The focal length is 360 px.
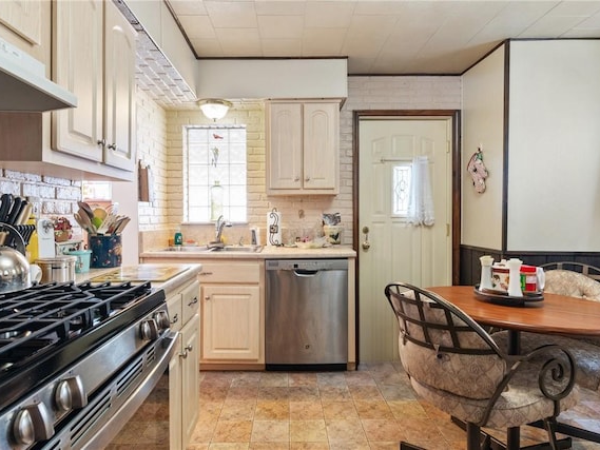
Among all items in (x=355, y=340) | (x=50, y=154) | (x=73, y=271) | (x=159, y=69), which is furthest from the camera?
(x=355, y=340)

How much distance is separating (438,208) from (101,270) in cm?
280

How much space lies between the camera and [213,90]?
2994 millimetres

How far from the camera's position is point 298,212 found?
3.32 m

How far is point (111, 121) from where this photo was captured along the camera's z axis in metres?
1.57

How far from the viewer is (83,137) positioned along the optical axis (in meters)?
1.35

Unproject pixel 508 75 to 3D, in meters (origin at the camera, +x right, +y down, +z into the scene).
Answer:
(1.54, -1.11, 2.71)

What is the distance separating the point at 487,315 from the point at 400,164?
2056 mm

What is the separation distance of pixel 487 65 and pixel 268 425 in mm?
3115

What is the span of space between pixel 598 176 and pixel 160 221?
343 centimetres

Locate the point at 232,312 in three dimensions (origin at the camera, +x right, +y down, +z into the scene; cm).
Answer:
(-51, 66, 272)

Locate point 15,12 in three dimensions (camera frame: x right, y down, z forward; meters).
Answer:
(-0.81, -0.61, 1.01)

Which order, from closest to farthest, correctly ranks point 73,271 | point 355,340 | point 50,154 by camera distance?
point 50,154, point 73,271, point 355,340

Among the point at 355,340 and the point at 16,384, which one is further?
the point at 355,340

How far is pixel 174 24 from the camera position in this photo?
7.86 feet

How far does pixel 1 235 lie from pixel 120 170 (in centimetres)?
60

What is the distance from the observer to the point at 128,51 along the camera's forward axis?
5.77ft

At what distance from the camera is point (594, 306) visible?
1.75 m

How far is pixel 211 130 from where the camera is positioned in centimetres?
337

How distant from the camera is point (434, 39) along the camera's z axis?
2.74 metres

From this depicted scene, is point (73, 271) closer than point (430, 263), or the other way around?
point (73, 271)

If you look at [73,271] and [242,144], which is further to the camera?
[242,144]

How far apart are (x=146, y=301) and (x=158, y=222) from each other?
2.06m
